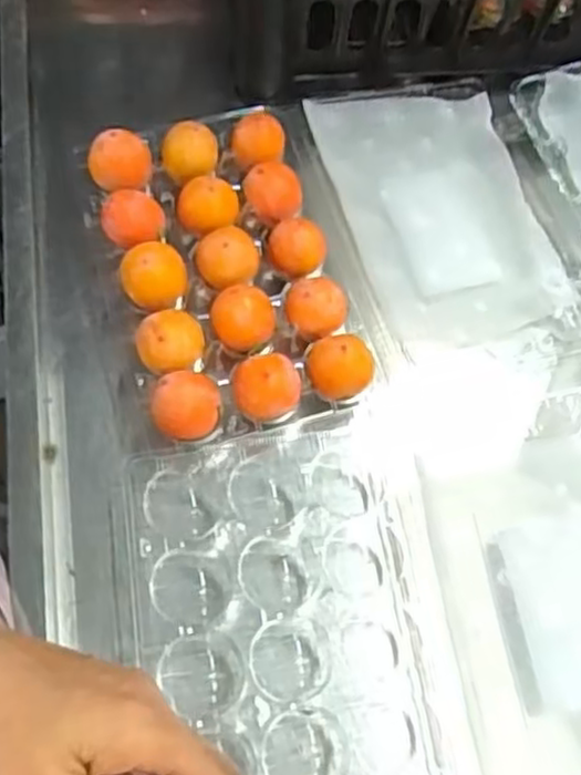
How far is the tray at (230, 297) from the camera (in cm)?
51.1
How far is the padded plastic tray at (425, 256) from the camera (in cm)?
54.9
